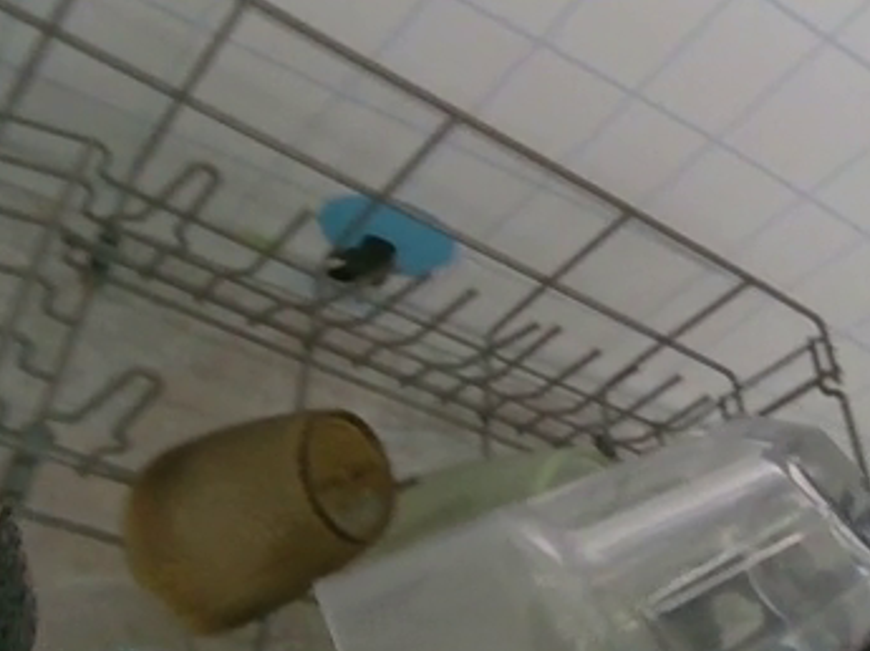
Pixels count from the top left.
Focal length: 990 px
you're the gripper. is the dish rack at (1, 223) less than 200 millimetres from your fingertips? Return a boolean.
false
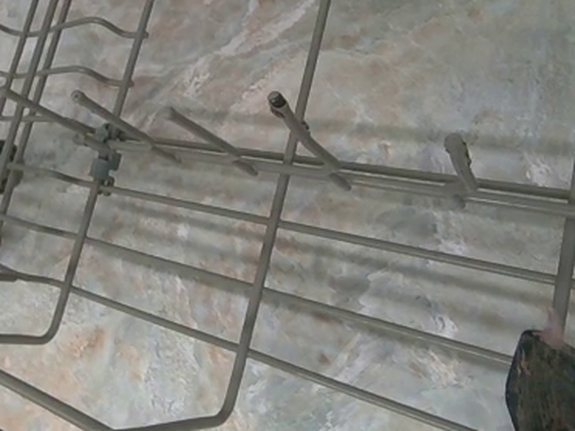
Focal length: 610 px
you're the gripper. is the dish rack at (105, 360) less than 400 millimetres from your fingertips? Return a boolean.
true
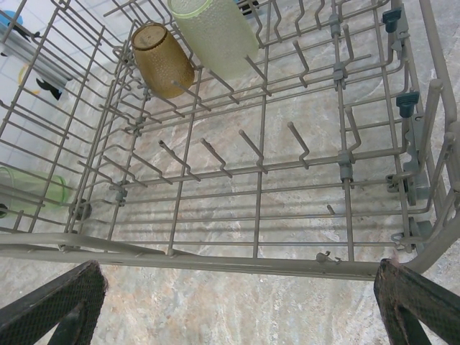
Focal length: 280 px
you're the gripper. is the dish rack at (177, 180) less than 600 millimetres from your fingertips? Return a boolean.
true
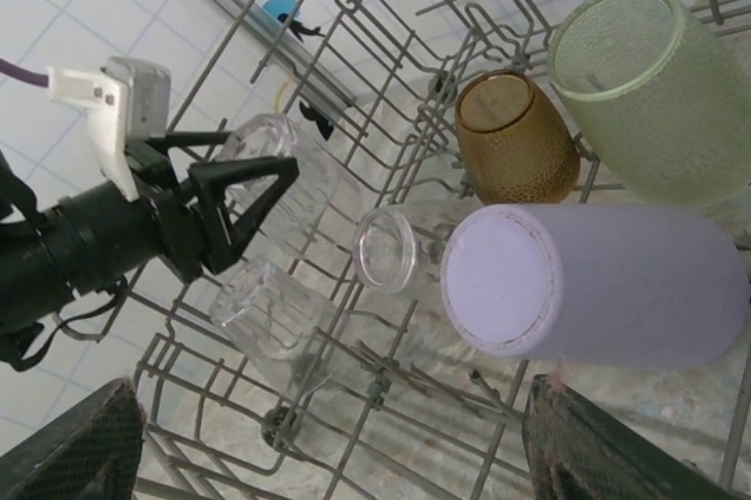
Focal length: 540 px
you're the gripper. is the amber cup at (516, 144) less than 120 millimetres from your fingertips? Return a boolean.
false
